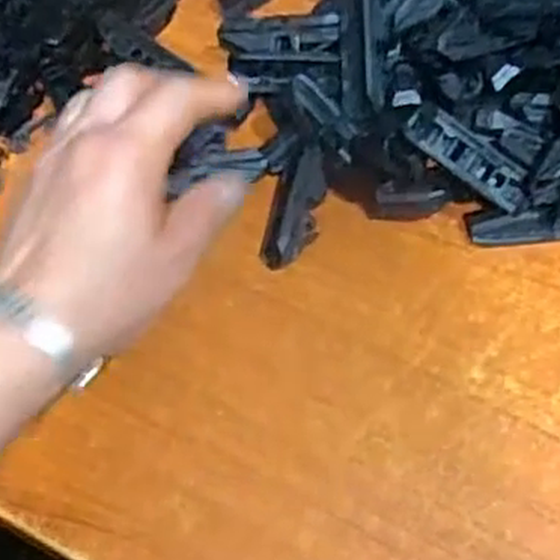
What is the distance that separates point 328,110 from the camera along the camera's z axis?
1.511ft

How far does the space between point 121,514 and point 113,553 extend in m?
0.02

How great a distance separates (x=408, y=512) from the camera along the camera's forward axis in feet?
1.28

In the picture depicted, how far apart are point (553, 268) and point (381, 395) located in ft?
0.40

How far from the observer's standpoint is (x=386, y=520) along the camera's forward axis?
38.6cm

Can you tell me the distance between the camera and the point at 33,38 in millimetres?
493

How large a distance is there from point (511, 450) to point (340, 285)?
11.7cm

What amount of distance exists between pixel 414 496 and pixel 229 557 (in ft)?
0.29

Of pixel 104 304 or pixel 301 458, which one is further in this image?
pixel 301 458

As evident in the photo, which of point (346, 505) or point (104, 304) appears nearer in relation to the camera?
point (104, 304)

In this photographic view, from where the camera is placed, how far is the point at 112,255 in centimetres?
32.5

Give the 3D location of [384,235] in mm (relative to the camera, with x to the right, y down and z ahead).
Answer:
(56, -23, 467)

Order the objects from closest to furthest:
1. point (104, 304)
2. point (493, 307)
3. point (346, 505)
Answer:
point (104, 304) → point (346, 505) → point (493, 307)

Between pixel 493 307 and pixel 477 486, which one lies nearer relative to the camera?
pixel 477 486

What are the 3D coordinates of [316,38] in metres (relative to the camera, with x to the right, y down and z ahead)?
(0.021, -0.135, 0.499)

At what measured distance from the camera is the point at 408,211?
461 millimetres

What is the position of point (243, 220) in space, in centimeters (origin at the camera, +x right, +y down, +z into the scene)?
(-1.9, -3.1, 46.8)

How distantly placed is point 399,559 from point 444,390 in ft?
0.28

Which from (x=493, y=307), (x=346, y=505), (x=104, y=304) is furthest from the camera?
(x=493, y=307)

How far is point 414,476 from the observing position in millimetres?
398

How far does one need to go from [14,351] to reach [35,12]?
0.26 meters

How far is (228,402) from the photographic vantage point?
1.347 ft

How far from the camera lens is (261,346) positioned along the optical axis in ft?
1.39
